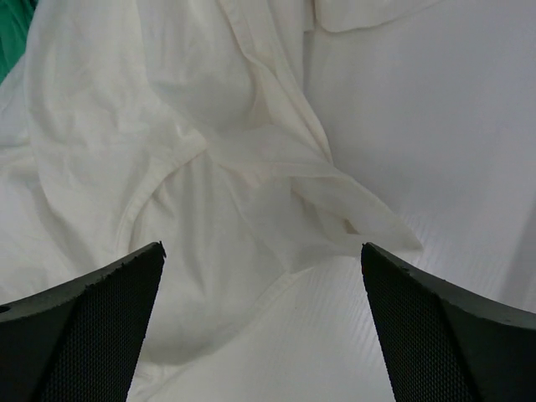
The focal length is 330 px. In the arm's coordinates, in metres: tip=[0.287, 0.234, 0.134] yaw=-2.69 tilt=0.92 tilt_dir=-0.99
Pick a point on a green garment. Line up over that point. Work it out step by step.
Green garment: pixel (19, 18)
Spot straight below the gripper: (285, 235)
Error right in the image ≈ -0.223 m
Error up in the image ≈ 0.179 m
Image right, in the arm's axes = (cos(yaw), sin(yaw)) = (cos(-2.69), sin(-2.69)) = (-0.900, -0.436)
Image up, in the arm's axes = (-sin(yaw), cos(yaw)) = (0.436, -0.900)
Move = error right × image right + error up × image up = -0.223 × (-0.900, -0.436) + 0.179 × (0.436, -0.900) = (0.279, -0.064) m
Target = tip + move = (0.287, 0.234) + (0.279, -0.064) = (0.566, 0.170) m
Length of the move = √(0.279² + (-0.064)²) = 0.286 m
Already lined up (within 0.02 m)? 0.286 ≥ 0.02, so no
